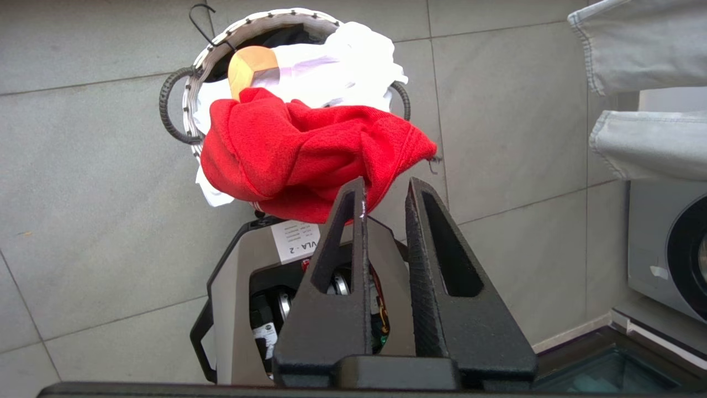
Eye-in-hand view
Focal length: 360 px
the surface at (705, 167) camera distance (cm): 57.2
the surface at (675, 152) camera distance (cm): 60.2
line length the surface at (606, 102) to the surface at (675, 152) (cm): 84.6
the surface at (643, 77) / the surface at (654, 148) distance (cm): 12.8
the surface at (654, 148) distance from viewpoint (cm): 63.1
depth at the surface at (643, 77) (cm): 62.4
